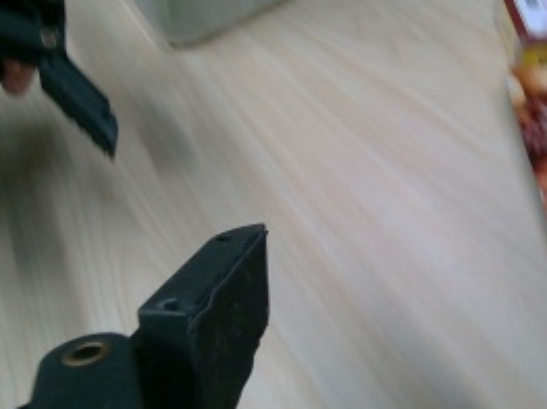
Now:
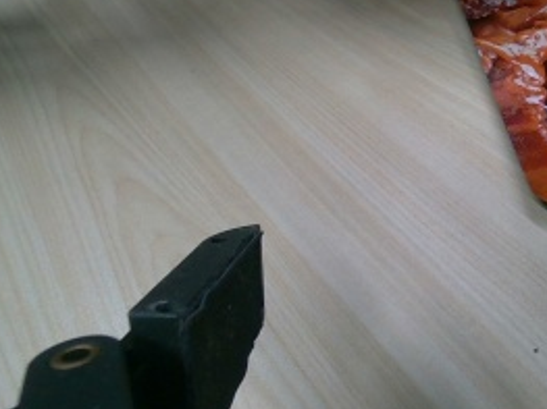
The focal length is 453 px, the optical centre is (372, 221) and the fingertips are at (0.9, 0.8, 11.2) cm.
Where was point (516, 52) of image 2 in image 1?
out of view
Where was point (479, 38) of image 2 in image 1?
[541, 176]
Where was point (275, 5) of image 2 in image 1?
[322, 112]
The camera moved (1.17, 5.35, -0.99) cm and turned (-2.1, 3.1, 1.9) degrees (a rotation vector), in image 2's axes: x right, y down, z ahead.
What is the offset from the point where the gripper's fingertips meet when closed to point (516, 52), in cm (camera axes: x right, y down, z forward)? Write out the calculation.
Match in image 1: out of view, so can't triangulate
Depth by eye ~ 19.1 cm
Right of the camera = (x - centre x) * depth / focal length = (516 - 372) * 19.1 / 453 = 6.1 cm
Down from the camera = (y - centre y) * depth / focal length = (52 - 221) * 19.1 / 453 = -7.1 cm
Offset = (right, down, depth) - fingertips = (6.1, -7.1, 19.1) - (0.9, 0.8, 11.2) = (5.2, -7.9, 7.9) cm
Between the fingers? no
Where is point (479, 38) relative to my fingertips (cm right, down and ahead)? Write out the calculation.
Match in image 1: (541, 176)
Lens distortion: small
With the camera's turn undone = (541, 176) rotated by (2.1, -3.1, -1.9) degrees = (512, 155)
Parallax in y = 155 - 38 = 117 px
Pixels from centre = 155 - 221 = -66 px
Depth = (focal length * move down - pixels from centre * move ahead) / parallax = (453 * 5.35 - (-66) * (-0.99)) / 117 = (2423.55 - 65.34) / 117 = 2358.21 / 117 = 20.2 cm
Right of the camera = (x - centre x) * depth / focal length = (479 - 372) * 20.2 / 453 = 4.8 cm
Down from the camera = (y - centre y) * depth / focal length = (38 - 221) * 20.2 / 453 = -8.2 cm
Offset = (right, down, depth) - fingertips = (4.8, -8.2, 20.2) - (0.9, 0.8, 11.2) = (3.9, -9.0, 9.0) cm
Between the fingers? no
